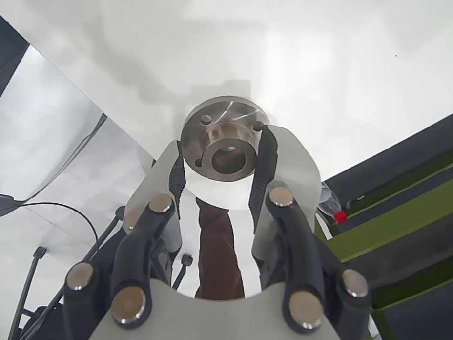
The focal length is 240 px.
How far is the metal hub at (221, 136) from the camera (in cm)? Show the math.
Actual size ≈ 4.7 cm
Edges: (209, 179), (234, 96)
Size in pixels = √((234 - 209)² + (179 - 96)²) = 87 px
Distance = focal length × actual size / size in pixels = 240 × 4.7 / 87 = 13.0 cm
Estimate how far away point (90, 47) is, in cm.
11.5
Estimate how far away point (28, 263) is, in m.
1.192
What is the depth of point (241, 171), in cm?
12.6
